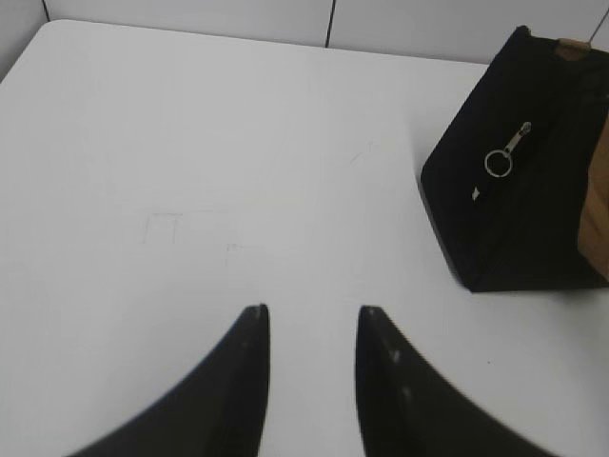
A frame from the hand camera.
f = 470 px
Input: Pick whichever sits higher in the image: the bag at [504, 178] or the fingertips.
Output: the bag at [504, 178]
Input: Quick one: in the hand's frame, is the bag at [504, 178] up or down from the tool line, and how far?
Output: down by 3.6 centimetres
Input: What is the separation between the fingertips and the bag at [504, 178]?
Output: roughly 30.5 centimetres
